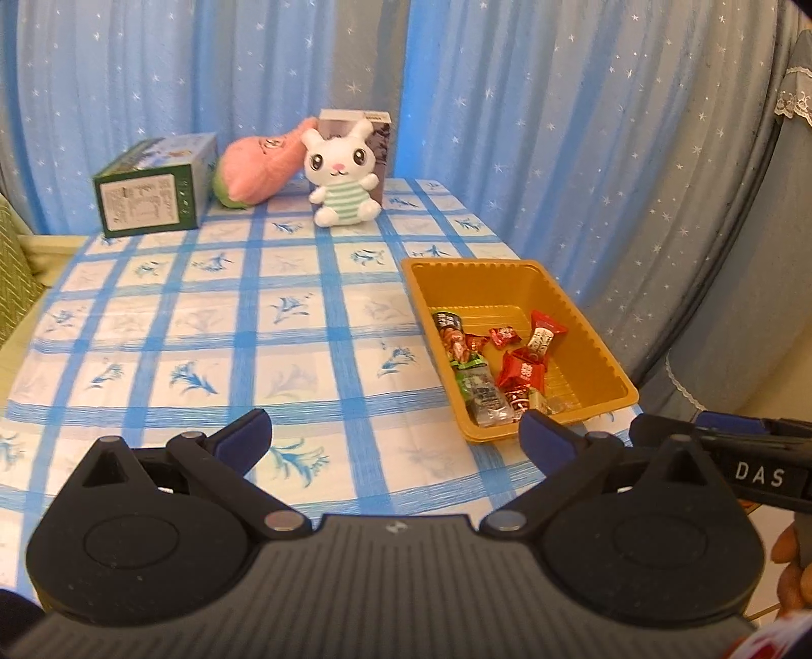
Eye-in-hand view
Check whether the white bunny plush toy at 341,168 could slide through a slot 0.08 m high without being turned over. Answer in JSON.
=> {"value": false}
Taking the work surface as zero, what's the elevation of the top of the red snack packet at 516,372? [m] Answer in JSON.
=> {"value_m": 0.035}
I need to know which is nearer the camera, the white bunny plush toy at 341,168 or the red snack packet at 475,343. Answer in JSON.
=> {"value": "red snack packet"}
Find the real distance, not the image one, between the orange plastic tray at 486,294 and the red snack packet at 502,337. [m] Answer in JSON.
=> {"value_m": 0.085}
